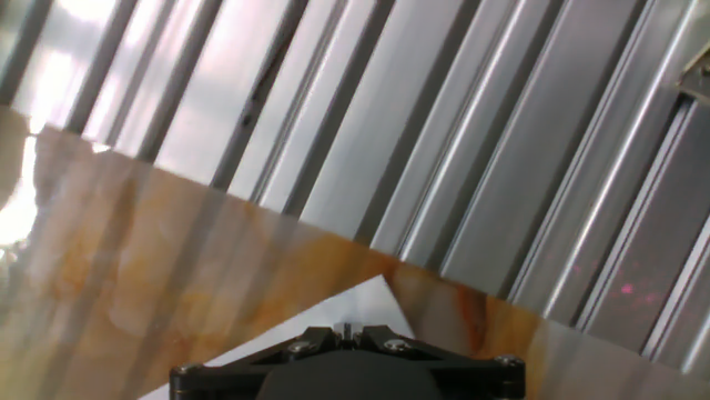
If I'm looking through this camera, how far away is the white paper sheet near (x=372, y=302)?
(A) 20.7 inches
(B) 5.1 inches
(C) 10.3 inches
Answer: (C) 10.3 inches
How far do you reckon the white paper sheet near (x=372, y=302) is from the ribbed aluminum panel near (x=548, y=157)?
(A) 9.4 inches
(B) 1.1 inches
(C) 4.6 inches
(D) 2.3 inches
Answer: (C) 4.6 inches
